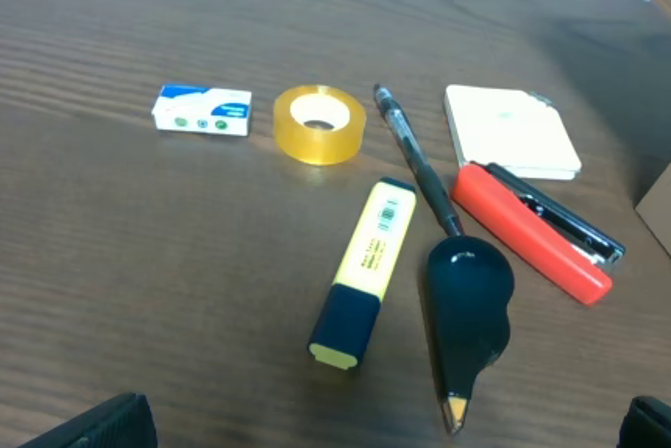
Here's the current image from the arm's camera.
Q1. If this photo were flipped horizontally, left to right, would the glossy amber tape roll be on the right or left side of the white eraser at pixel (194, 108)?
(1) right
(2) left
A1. (2) left

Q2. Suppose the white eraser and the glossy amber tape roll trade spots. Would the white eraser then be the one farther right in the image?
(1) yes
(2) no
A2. (1) yes

